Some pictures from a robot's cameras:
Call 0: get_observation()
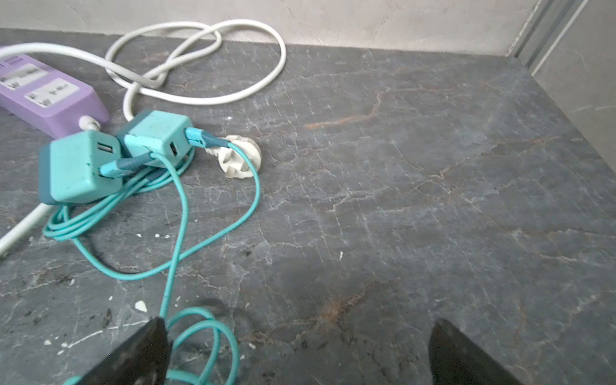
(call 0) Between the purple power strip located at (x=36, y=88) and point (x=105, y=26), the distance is 0.214m.
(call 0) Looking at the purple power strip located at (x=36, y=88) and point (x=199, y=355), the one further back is the purple power strip located at (x=36, y=88).
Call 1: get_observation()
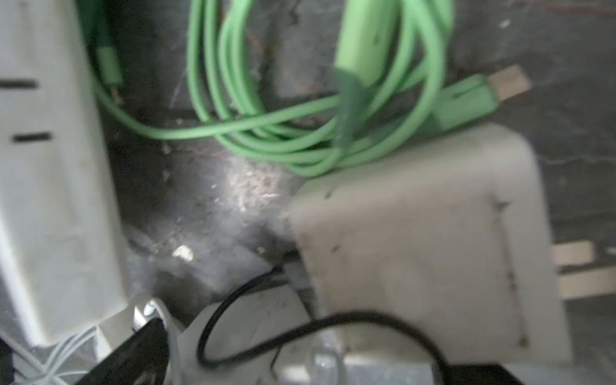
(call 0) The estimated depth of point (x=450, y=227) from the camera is 0.213m.
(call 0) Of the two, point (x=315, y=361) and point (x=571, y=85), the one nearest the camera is point (x=315, y=361).
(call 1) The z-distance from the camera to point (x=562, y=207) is 0.081m.
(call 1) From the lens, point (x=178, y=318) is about 0.151m away.
